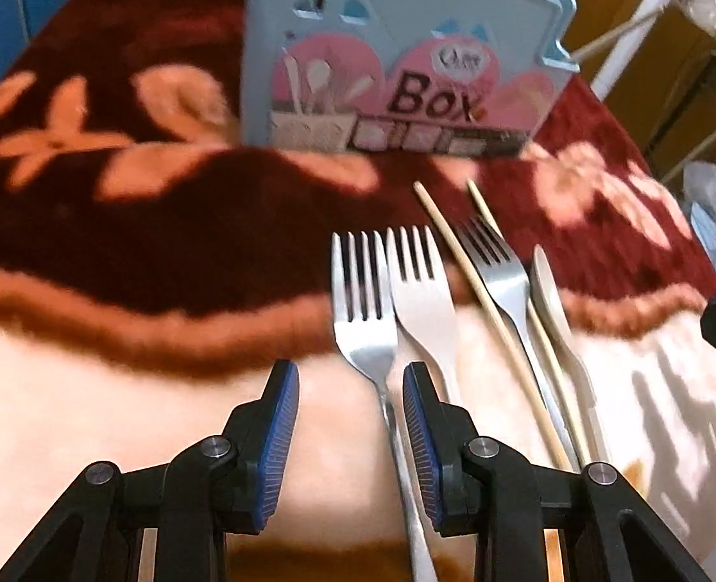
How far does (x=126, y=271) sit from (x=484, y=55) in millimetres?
186

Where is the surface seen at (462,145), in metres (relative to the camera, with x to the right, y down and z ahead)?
(0.062, -0.084, 0.216)

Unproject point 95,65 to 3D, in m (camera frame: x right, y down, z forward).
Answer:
(-0.179, -0.150, 0.193)

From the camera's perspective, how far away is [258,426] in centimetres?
8.7

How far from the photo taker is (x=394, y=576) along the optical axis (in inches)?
4.21

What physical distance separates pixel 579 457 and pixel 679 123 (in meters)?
0.625

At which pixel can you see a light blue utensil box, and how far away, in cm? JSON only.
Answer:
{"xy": [396, 42], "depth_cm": 14.7}

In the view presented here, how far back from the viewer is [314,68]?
6.04 inches

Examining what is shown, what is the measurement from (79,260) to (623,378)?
25.7 cm

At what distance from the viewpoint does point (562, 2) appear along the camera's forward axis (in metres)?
0.174

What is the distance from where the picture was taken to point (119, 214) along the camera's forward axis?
0.147 metres

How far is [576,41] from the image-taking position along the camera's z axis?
1083 mm

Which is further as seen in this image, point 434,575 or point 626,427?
point 626,427

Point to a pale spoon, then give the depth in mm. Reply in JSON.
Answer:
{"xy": [553, 299], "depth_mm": 169}

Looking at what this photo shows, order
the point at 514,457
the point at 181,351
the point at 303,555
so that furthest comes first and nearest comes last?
the point at 181,351 → the point at 303,555 → the point at 514,457

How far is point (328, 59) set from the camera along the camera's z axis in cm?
15.0

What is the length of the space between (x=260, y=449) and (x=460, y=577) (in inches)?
3.66

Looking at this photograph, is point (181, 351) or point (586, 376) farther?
point (586, 376)

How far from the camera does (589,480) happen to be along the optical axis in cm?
6.4
